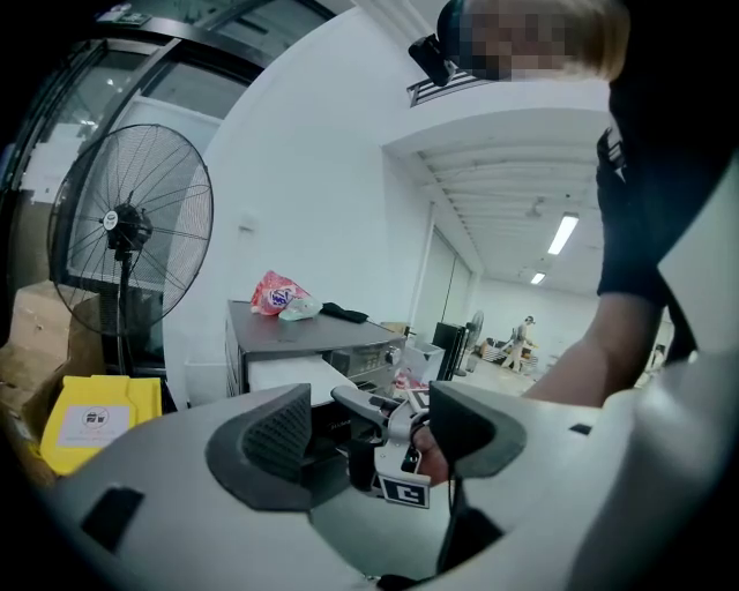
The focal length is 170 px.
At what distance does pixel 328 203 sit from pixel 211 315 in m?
1.070

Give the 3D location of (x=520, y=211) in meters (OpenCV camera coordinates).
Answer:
(2.261, -1.281, 2.022)

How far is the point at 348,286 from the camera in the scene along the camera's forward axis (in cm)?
147.7

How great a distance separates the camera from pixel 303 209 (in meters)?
1.062

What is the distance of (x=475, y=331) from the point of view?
11.255ft

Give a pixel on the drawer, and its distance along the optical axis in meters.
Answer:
(293, 375), 0.319 meters

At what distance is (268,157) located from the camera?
0.807 meters

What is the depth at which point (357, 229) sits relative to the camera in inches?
56.49

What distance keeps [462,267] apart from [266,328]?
4.847 metres

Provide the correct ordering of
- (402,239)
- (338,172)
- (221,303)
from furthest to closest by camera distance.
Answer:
(402,239) → (338,172) → (221,303)

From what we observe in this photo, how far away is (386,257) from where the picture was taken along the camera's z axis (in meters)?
1.782

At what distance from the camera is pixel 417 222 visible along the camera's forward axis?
212.9 cm

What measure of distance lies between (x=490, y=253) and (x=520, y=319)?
231.0 centimetres

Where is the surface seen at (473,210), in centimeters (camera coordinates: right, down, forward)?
(172.4, -143.8, 252.1)

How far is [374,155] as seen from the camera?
4.579ft

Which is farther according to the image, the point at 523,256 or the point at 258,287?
the point at 523,256

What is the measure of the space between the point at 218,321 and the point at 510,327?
6.330m

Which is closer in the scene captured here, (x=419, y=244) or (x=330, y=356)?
(x=330, y=356)
